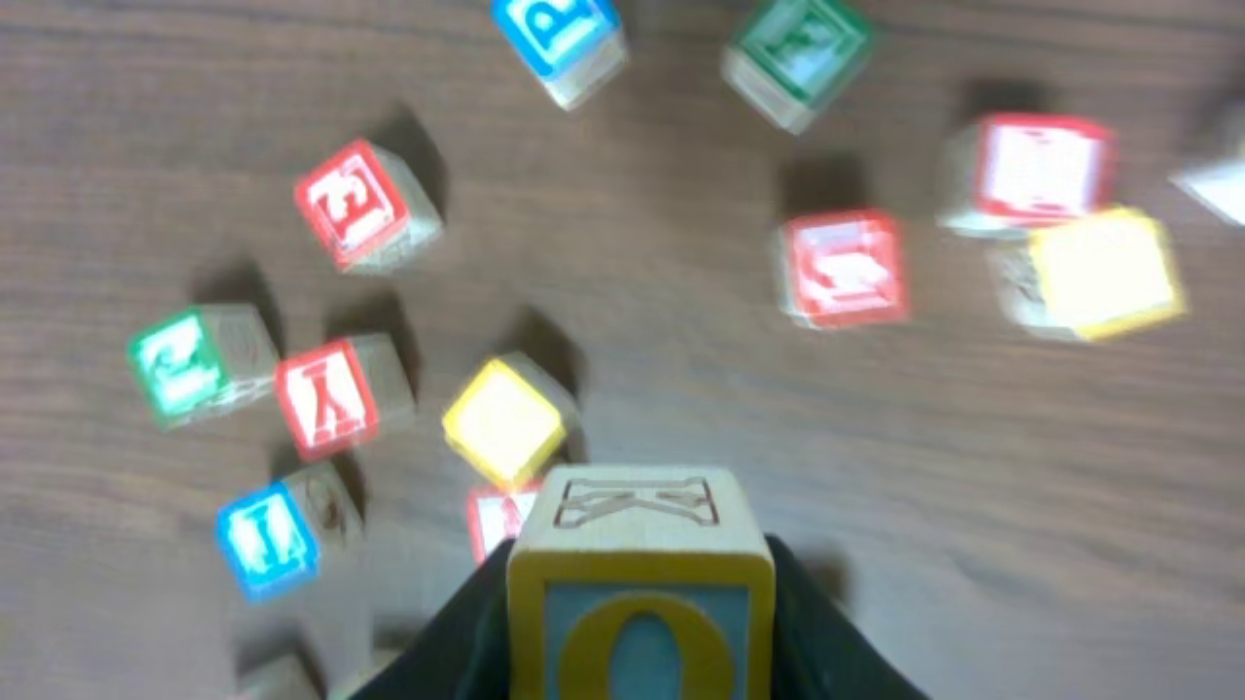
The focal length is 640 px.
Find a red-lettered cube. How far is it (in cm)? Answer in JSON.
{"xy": [841, 273], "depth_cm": 19.3}
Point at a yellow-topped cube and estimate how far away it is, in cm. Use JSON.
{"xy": [508, 420], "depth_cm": 20.6}
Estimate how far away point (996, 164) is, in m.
0.186
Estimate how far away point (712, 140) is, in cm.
22.2
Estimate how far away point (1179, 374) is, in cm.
21.5
